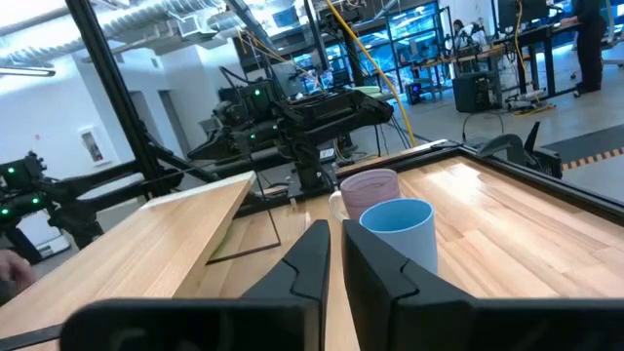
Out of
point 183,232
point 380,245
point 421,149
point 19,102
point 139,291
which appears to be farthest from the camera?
point 19,102

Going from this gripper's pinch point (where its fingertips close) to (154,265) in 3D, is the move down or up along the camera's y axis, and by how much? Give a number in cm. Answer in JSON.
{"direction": "down", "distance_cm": 6.1}

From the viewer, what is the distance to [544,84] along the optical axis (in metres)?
4.43

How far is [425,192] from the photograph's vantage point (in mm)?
615

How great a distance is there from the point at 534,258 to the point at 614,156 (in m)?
2.99

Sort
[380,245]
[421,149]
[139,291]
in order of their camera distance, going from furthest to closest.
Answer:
1. [421,149]
2. [139,291]
3. [380,245]

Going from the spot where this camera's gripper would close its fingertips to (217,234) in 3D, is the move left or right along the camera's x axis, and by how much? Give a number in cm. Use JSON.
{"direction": "left", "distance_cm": 10.7}

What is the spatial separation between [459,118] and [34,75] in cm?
574.4

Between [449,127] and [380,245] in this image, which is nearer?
[380,245]

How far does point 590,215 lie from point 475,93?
500.8 cm

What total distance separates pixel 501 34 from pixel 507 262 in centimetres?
511.9

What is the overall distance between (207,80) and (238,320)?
568.7cm

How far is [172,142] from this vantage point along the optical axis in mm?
5120

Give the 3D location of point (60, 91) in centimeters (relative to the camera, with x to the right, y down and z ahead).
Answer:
(-329.0, -114.9, 414.1)

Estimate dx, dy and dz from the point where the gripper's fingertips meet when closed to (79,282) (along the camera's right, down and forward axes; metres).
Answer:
(-0.228, 0.080, 0.186)

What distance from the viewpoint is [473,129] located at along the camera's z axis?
4.06 metres

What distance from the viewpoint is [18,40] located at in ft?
12.05

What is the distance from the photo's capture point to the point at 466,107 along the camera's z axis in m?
4.90

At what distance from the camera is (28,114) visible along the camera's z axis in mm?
3994

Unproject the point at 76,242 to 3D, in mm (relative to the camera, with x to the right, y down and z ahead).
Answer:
(-608, 168, 817)

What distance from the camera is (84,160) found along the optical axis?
4290 millimetres

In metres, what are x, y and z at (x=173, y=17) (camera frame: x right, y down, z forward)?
(-1.865, -2.200, 4.287)

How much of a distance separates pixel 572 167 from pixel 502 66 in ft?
9.01

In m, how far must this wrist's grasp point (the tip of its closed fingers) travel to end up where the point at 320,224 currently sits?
0.01

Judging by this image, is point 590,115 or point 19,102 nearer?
point 590,115

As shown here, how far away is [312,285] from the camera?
6.3 cm

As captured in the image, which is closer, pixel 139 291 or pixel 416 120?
pixel 139 291
